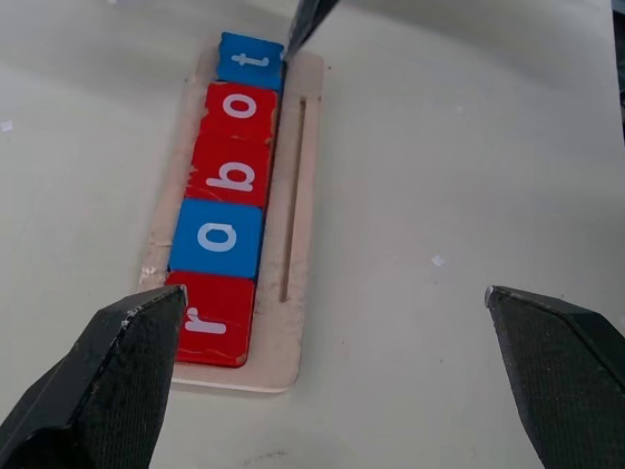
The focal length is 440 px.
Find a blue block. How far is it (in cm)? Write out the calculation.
Pixel: (216, 238)
Endpoints: (175, 233), (260, 242)
Span in the image = sqrt((260 - 175)**2 + (242 - 233)**2) = 85 px
Actual span ~ 3.0 cm
Distance = focal length * actual span / span in the image = 440 * 3.0 / 85 = 15.5 cm
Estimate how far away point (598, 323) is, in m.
0.07
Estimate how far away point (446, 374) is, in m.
0.16
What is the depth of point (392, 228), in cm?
18.1
